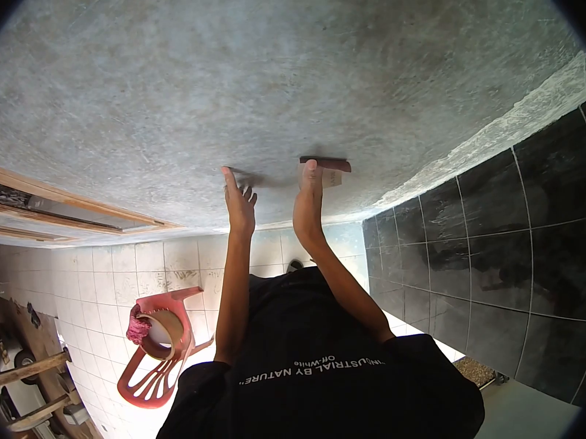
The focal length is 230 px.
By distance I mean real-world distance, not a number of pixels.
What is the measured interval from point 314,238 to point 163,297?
114.1 centimetres

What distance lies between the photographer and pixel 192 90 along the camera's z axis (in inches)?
7.11

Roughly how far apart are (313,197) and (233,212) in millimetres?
159

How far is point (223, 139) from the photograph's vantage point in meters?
0.296

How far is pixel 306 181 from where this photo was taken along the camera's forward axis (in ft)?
1.055

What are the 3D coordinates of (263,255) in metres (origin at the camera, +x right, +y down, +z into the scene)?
(-0.206, 0.248, 1.549)

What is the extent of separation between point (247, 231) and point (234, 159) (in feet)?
0.453

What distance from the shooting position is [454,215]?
60.9cm

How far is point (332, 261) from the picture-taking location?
0.374 m

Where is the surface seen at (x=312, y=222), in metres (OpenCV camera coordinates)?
(0.031, 0.004, 0.347)

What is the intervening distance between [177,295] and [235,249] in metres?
0.976

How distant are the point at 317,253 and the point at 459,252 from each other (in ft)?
1.818

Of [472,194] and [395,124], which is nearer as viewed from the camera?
[395,124]

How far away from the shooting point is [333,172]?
1.593 ft

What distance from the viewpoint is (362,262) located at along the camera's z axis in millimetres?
1562

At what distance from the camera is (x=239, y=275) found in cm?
40.4

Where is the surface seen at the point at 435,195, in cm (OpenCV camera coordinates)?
(52.4, -9.1, 70.4)

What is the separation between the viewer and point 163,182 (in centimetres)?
41.1

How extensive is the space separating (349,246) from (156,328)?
1377 mm
